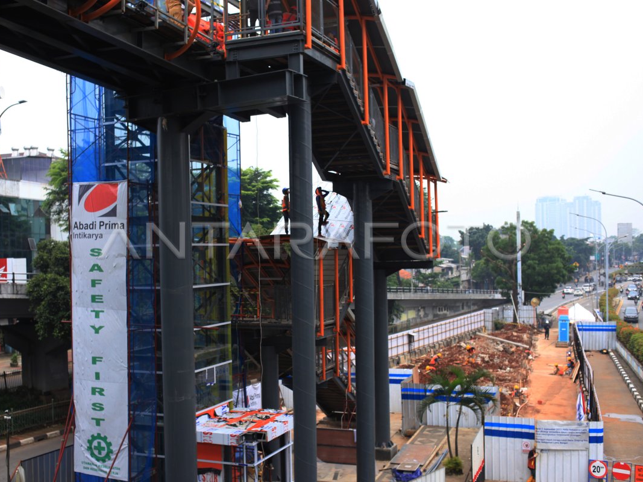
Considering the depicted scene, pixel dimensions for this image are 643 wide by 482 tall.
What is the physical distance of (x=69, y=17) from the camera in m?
8.42

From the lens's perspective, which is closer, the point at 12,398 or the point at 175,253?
the point at 175,253

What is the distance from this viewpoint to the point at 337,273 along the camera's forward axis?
16991mm

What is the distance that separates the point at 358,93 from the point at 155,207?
5.03 m

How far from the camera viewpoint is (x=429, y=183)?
20714 mm

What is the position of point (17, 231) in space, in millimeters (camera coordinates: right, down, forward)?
(-21240, -695, 44879)

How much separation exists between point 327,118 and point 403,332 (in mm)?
30108

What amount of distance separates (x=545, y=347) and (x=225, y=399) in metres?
40.2

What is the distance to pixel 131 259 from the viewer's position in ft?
46.1

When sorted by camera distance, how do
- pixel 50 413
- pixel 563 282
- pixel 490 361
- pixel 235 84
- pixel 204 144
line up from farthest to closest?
pixel 563 282
pixel 490 361
pixel 50 413
pixel 204 144
pixel 235 84

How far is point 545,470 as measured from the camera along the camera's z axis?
17917 mm

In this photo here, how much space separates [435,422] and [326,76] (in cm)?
1624

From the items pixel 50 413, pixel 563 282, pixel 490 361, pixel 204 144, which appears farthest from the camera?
pixel 563 282

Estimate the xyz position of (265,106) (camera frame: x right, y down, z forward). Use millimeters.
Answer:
(-1026, -2453, 11793)

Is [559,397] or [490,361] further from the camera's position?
[490,361]

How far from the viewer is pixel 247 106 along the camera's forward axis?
1159cm

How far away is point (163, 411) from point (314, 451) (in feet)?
12.0

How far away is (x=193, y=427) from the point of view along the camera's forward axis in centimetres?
1174

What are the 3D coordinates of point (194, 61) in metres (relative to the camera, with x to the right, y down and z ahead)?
(-2.23, -3.16, 11.34)

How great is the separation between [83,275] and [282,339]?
542 cm

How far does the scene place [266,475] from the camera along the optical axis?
47.5 ft

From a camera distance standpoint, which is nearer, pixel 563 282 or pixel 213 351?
pixel 213 351

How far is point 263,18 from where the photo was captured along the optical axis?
11.5 m
